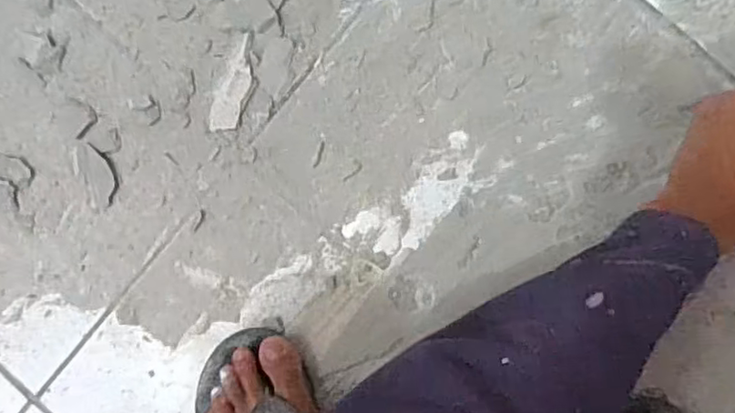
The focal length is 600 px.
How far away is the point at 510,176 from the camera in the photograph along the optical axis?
19.04 inches

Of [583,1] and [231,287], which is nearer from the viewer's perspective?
[583,1]

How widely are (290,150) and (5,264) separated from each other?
28.5 cm

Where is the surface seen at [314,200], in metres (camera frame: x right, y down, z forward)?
(-0.044, -0.005, 0.507)

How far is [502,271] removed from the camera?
48.9cm

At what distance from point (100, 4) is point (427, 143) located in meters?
0.305

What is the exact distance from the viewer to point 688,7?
457mm

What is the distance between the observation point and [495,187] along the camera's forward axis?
1.595 ft

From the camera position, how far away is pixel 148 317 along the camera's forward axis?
537 mm

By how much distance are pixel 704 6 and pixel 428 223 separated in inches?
10.45

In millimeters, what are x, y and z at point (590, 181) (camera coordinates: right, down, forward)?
(175, -20, 472)

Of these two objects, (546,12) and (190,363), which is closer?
(546,12)

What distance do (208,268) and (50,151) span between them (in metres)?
0.172

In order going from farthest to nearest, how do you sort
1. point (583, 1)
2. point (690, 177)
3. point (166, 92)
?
point (166, 92) → point (583, 1) → point (690, 177)

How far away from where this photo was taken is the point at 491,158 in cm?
48.5

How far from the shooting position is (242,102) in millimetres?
506

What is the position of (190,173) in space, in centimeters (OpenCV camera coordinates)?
(-15.2, -2.9, 51.8)

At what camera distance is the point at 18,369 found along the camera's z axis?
55.4 cm

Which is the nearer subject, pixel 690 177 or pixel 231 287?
pixel 690 177

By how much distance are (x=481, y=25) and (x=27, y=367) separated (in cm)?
50.4

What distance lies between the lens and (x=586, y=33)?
0.467m

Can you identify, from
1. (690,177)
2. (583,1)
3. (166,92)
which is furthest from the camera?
(166,92)

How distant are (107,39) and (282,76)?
6.22 inches
